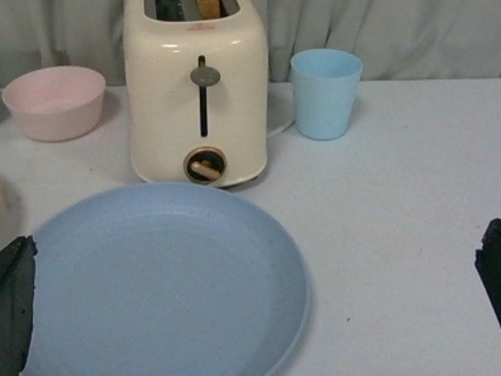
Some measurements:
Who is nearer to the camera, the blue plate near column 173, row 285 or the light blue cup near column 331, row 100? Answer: blue plate
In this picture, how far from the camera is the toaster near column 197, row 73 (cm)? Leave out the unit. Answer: 44.9
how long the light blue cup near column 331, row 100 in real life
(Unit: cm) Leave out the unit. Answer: 10.7
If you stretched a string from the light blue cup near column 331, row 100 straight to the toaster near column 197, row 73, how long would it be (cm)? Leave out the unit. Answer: 19.9
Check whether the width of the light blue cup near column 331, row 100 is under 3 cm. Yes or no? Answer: no
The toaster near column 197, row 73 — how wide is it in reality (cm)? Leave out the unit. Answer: 12.7
